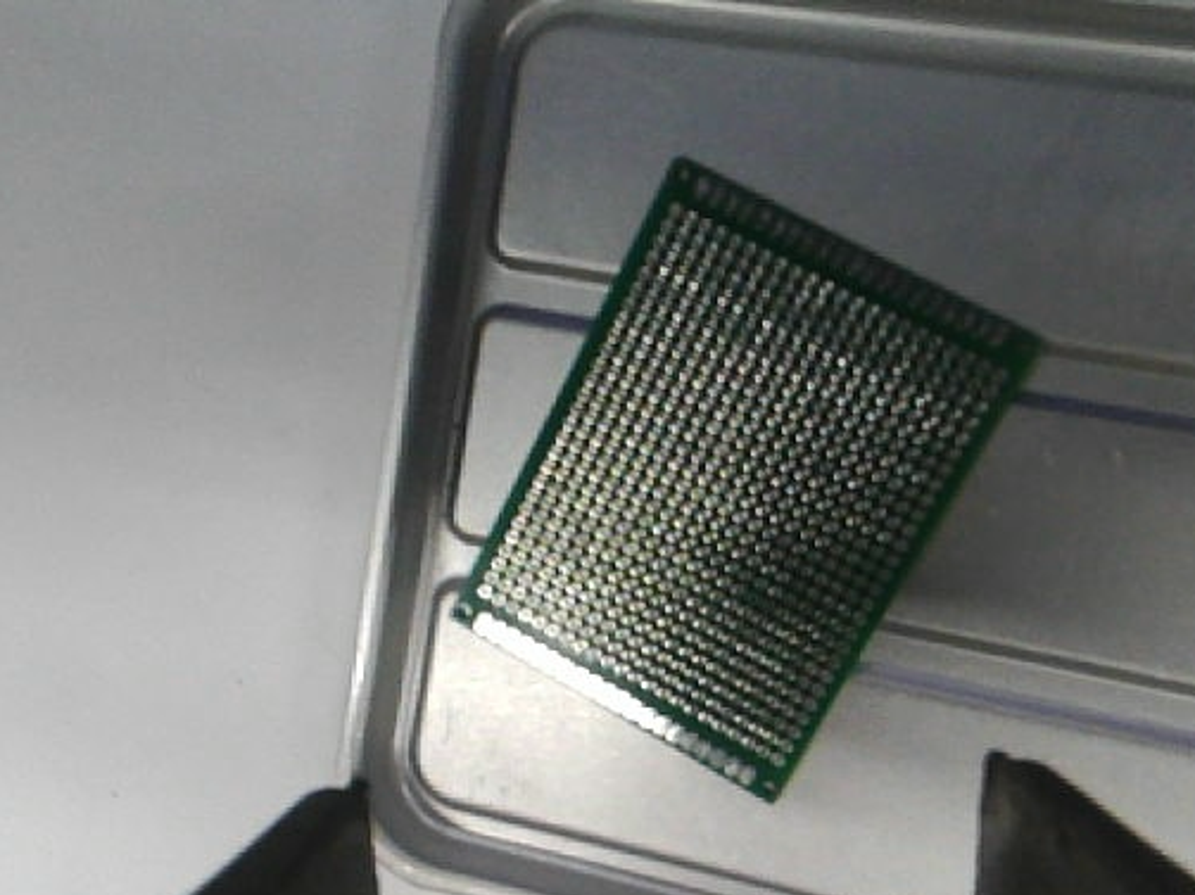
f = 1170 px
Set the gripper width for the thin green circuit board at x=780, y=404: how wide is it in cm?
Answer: 5.9 centimetres
